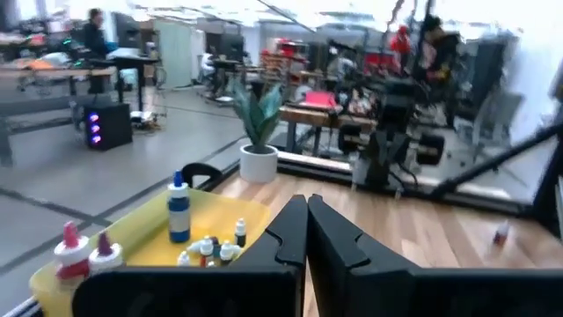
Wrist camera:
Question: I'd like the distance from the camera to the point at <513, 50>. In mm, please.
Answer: 3497 mm.

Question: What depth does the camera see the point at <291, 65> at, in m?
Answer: 3.660 m.

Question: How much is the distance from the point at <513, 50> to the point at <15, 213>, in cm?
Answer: 523.2 cm.

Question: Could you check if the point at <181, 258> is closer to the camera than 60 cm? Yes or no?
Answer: Yes.

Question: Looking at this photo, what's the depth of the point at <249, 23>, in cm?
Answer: 436.3 cm.

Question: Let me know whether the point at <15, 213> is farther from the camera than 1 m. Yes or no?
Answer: Yes.

